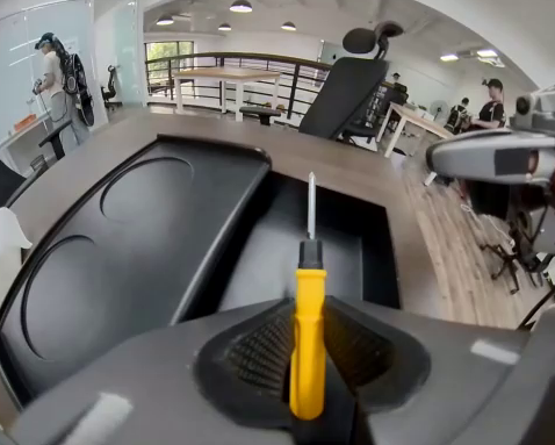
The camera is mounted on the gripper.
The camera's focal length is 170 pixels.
[INFO] screwdriver pixel: column 307, row 327
[INFO] the dark railing @ column 295, row 90 to pixel column 459, row 205 dist: 283.6 cm
[INFO] est. distance pixel column 165, row 163 to pixel column 229, row 223: 9.9 cm
